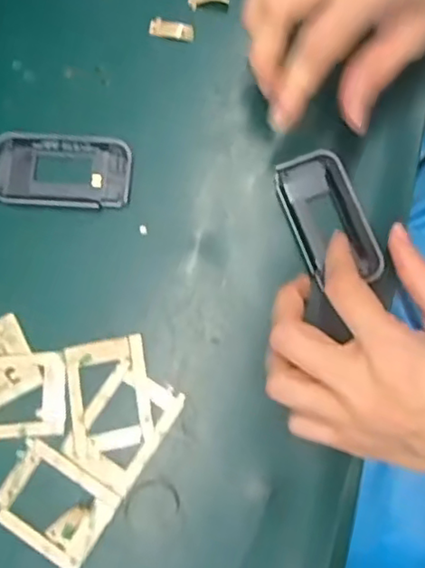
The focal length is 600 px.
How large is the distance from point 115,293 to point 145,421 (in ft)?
0.217

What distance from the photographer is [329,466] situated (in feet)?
1.046

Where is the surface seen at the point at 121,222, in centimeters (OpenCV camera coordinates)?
(-4.9, -3.5, 33.0)

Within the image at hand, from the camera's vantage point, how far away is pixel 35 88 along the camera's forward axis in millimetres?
340

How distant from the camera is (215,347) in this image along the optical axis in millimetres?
323

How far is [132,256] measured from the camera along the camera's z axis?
1.079 feet

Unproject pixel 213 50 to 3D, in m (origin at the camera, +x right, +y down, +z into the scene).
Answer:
(0.001, -0.138, 0.339)

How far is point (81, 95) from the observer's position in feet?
1.114

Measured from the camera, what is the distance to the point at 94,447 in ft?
1.051

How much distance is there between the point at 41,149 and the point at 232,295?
132 millimetres

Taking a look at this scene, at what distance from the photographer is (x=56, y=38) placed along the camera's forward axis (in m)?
0.343

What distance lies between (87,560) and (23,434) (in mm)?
66

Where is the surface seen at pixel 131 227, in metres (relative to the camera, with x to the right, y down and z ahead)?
(-0.043, -0.032, 0.329)

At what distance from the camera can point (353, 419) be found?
28.4cm

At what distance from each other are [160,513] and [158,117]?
206 mm

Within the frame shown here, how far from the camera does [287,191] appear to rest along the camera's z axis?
327 mm

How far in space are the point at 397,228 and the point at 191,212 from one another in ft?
0.364

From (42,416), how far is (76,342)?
3.8 centimetres
